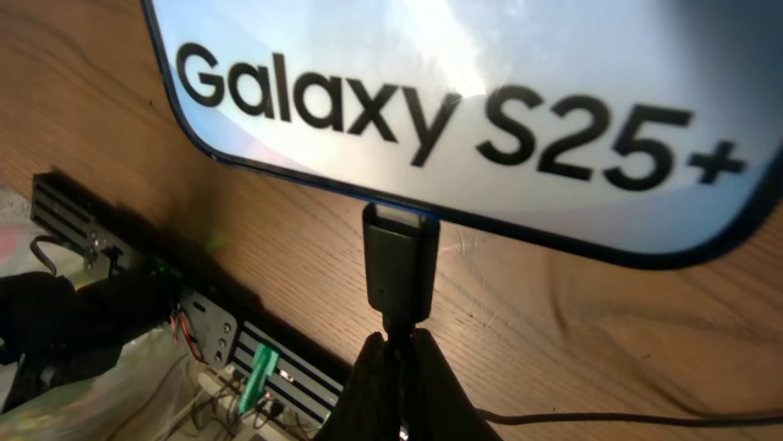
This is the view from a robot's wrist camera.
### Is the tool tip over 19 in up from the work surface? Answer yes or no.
No.

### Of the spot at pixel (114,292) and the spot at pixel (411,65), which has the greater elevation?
The spot at pixel (411,65).

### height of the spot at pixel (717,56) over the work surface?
About 9.5 in.

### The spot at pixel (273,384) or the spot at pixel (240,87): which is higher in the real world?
The spot at pixel (240,87).

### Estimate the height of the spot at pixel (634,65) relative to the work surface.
About 9.5 in.

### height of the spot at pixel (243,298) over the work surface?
About 0.0 in.

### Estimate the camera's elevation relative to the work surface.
About 11.2 in.

